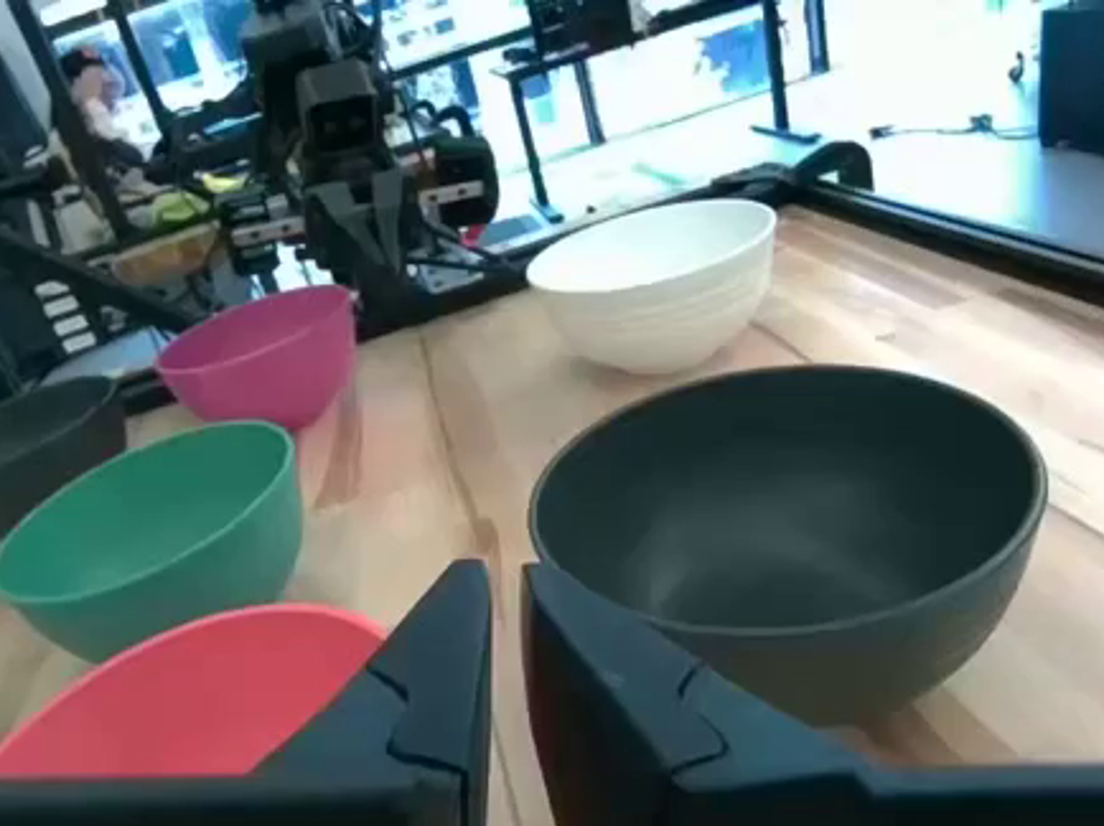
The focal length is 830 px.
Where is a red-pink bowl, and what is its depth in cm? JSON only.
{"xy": [258, 367], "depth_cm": 54.9}
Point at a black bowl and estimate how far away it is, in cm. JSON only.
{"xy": [794, 507], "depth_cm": 31.9}
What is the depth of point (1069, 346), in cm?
40.8
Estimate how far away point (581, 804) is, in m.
0.081
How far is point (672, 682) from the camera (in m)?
0.073
